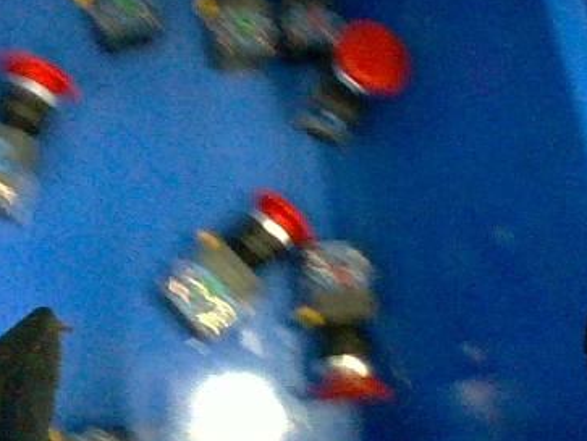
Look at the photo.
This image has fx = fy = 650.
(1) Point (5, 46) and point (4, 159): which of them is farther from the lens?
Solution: point (5, 46)
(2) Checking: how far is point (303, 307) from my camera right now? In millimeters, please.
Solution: 330 mm
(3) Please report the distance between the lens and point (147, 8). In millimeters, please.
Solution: 349 mm
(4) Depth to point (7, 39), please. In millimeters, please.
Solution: 344 mm
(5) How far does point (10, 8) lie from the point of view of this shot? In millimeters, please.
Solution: 352 mm
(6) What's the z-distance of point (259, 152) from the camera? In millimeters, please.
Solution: 373 mm
